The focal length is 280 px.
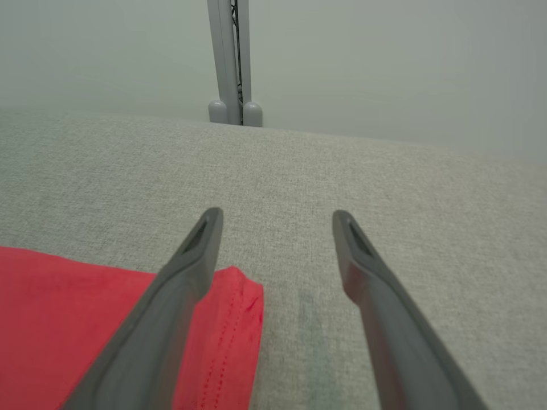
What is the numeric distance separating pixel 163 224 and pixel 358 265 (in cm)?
13.6

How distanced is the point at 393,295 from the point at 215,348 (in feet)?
0.273

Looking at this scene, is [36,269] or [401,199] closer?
[36,269]

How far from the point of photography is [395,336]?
6.2 cm

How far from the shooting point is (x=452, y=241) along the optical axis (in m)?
0.178

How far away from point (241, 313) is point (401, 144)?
23.5cm

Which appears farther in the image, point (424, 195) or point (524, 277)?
point (424, 195)

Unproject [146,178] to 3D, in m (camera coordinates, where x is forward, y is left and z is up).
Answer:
(0.210, 0.096, 0.020)

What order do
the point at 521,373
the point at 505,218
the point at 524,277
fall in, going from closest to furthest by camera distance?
the point at 521,373, the point at 524,277, the point at 505,218

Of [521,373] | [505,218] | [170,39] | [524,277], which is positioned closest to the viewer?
[521,373]

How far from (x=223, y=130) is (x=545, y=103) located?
1.795 ft

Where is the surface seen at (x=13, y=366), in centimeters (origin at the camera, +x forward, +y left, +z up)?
(11.8, 11.4, -7.1)

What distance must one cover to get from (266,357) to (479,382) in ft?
0.324

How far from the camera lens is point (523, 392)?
0.120 m

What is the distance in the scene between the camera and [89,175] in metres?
0.210

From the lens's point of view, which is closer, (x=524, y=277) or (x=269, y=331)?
(x=269, y=331)

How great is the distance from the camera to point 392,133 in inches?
21.07

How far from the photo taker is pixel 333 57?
45.8 cm

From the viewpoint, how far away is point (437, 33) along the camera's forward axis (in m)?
0.404

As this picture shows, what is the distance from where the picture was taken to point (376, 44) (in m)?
0.431

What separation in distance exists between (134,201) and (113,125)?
0.126 m

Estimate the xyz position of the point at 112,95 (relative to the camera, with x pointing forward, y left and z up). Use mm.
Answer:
(575, 334, 228)

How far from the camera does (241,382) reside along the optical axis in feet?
0.360
